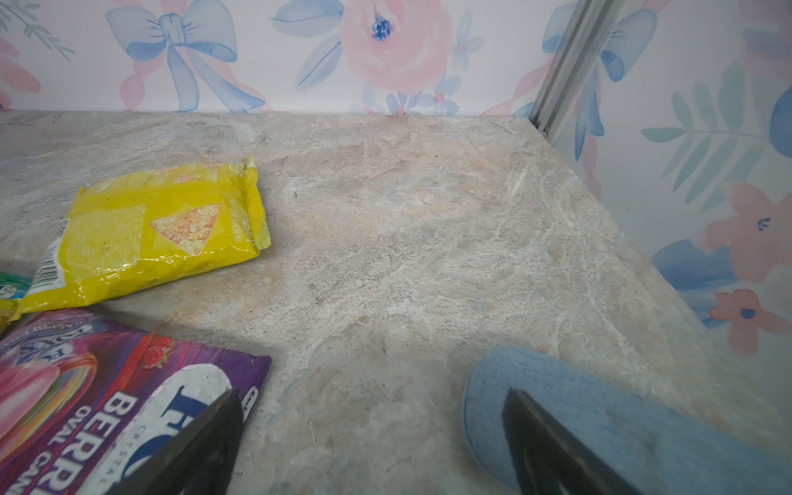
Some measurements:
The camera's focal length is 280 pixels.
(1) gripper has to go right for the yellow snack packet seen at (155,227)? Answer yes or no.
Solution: No
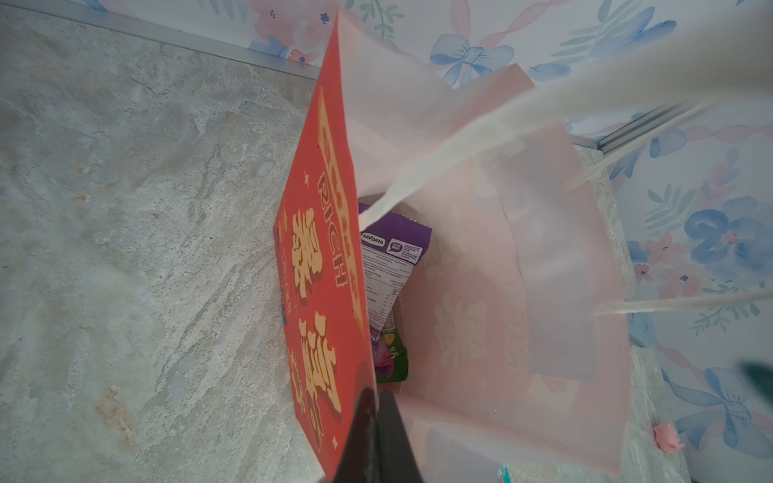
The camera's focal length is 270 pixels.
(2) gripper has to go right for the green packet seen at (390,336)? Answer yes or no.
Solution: Yes
